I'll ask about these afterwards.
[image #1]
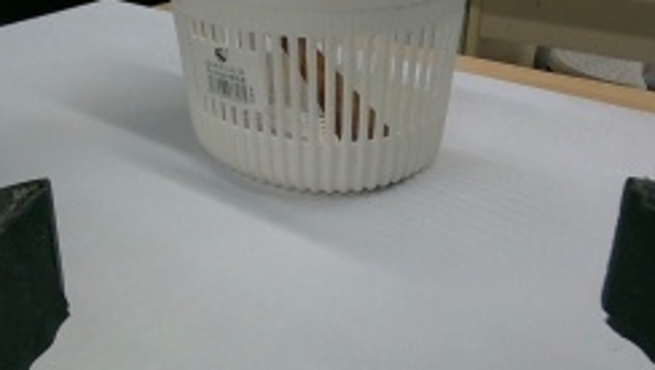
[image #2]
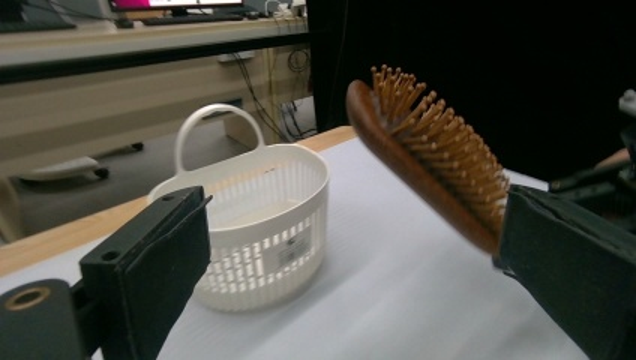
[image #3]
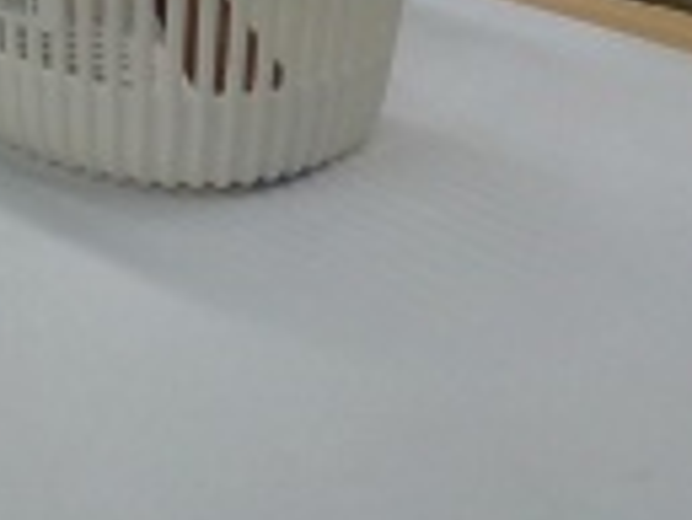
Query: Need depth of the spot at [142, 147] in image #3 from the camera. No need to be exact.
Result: Around 300 mm.
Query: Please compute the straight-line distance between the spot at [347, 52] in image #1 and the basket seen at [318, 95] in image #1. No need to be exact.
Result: Around 24 mm.
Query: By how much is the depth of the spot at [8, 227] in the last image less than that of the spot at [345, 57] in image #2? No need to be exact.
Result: 1137 mm.
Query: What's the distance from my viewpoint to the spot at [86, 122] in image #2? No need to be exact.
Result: Around 1197 mm.
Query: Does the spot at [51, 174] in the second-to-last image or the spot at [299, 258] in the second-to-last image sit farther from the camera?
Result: The spot at [51, 174] in the second-to-last image.
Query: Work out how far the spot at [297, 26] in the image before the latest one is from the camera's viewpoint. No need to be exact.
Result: Around 1602 mm.
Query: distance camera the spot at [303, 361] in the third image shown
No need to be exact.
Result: Around 261 mm.
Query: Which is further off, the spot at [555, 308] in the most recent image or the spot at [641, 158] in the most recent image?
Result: The spot at [641, 158] in the most recent image.
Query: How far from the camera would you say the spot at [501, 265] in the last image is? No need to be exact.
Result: Around 304 mm.
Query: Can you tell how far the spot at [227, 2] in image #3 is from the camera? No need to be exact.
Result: Around 282 mm.
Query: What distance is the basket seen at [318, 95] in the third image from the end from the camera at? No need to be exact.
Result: Around 265 mm.
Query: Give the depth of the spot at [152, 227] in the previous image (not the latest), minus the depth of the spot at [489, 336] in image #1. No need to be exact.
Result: -145 mm.
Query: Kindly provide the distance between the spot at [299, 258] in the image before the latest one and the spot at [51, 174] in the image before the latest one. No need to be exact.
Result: Around 1827 mm.
